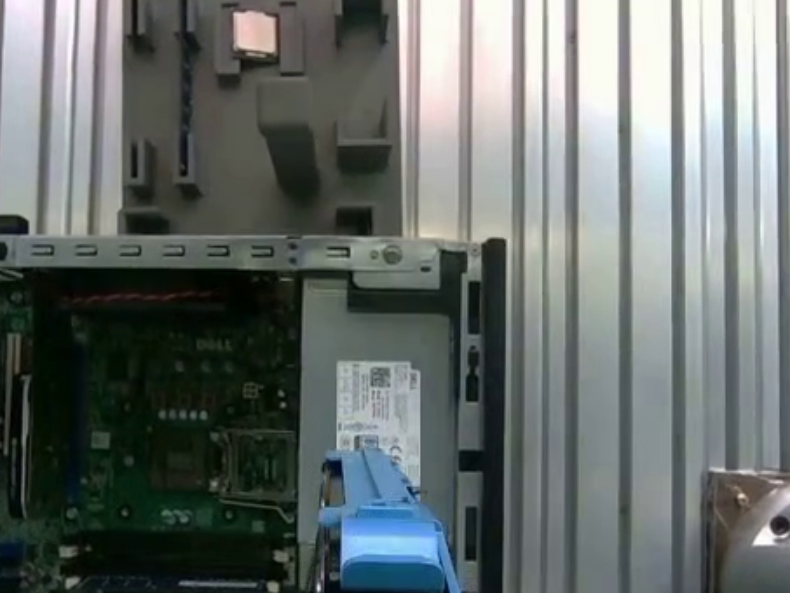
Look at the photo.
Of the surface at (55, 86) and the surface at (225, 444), the surface at (55, 86) is lower.
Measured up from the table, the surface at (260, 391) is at 2.3 cm.
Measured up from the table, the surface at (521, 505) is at 0.0 cm.
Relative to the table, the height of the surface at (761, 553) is 4.3 cm.
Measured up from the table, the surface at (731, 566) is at 2.2 cm.
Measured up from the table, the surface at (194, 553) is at 2.7 cm.
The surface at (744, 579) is 3.5 cm above the table.
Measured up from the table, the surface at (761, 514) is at 2.7 cm.
